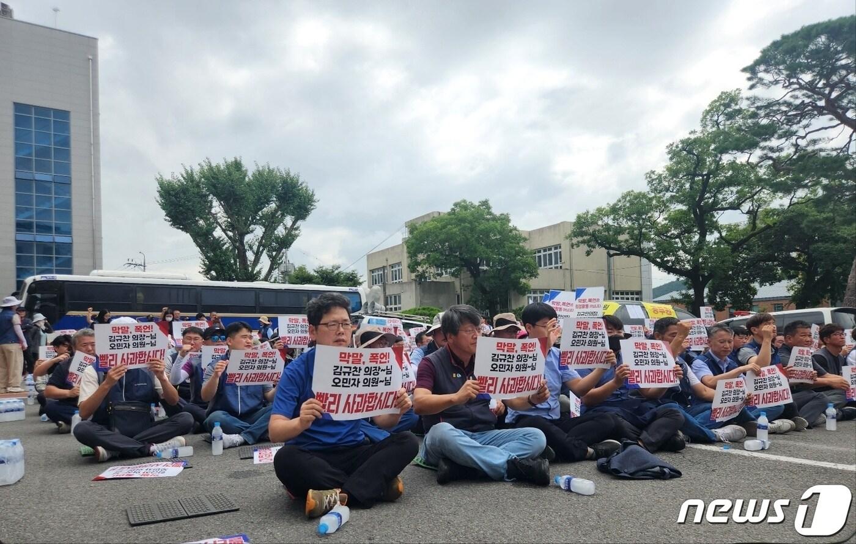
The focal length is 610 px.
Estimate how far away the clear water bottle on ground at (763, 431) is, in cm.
574.6
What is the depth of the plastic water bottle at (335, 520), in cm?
346.5
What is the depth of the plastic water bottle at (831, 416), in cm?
700.0
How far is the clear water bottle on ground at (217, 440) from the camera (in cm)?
608.2
